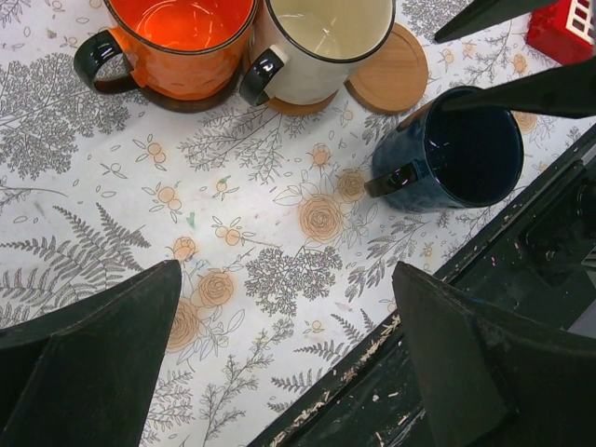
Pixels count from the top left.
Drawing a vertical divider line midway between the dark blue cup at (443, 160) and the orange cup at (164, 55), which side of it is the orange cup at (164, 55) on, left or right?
left
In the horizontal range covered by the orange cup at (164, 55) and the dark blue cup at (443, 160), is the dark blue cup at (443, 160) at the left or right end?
right
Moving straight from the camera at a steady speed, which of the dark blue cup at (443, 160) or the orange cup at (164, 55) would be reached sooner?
the orange cup
